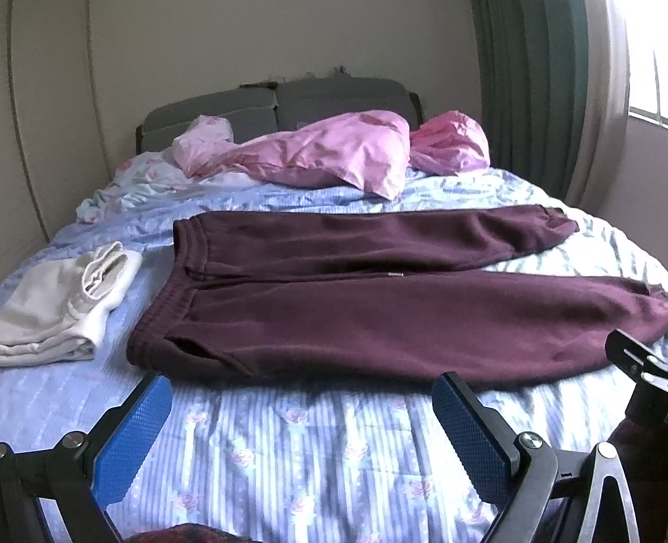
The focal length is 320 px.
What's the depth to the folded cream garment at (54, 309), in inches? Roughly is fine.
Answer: 13 inches
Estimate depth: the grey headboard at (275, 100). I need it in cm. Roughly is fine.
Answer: 177 centimeters
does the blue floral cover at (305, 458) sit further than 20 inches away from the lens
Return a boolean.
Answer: False
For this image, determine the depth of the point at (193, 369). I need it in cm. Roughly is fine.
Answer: 28 centimeters
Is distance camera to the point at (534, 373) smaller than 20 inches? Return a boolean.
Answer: True
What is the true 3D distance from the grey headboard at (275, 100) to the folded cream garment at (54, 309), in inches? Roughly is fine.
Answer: 72 inches
